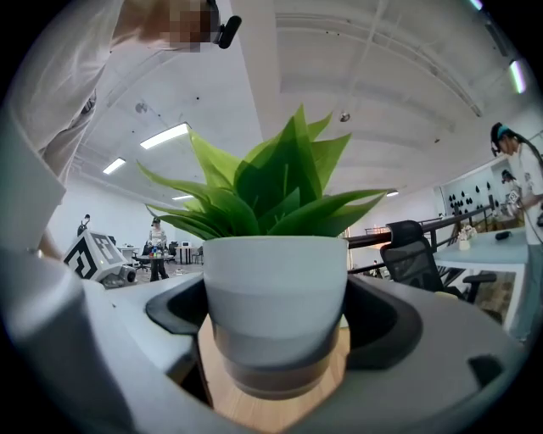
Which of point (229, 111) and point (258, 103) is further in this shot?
point (229, 111)

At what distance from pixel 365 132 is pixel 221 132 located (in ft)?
12.847

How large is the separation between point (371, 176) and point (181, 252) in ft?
30.173

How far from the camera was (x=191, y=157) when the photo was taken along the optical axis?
3.481 m

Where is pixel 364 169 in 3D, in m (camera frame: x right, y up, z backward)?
(3.705, 1.876, -4.584)

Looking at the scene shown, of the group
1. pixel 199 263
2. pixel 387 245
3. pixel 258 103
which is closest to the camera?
pixel 387 245

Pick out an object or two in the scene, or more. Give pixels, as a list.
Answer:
- white pot (275,297)

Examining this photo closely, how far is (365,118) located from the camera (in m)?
2.318

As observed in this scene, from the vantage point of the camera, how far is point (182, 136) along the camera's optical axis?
2589 millimetres

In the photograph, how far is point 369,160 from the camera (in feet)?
13.144

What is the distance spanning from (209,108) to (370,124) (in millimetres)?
3890

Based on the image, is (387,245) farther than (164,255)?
No

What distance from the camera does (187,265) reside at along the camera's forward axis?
4442 millimetres

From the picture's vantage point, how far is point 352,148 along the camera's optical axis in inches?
138.91

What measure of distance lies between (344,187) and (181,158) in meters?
6.926

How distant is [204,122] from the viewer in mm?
2338

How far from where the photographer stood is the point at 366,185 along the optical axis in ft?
17.834

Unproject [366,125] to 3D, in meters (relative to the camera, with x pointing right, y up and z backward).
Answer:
(2.404, 2.353, -2.547)
